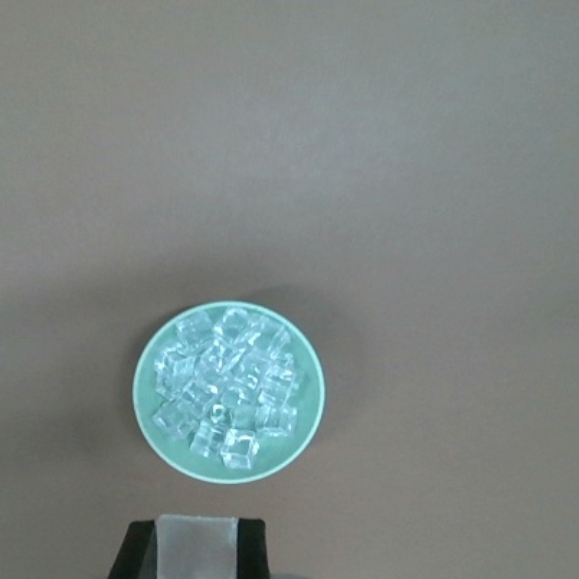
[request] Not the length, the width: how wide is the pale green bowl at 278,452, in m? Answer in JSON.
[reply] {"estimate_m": 0.134}
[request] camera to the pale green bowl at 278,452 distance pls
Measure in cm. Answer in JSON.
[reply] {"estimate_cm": 41.3}
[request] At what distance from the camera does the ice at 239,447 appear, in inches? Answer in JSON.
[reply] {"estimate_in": 16.3}
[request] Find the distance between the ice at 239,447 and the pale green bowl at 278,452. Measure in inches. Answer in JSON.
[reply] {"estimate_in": 1.1}
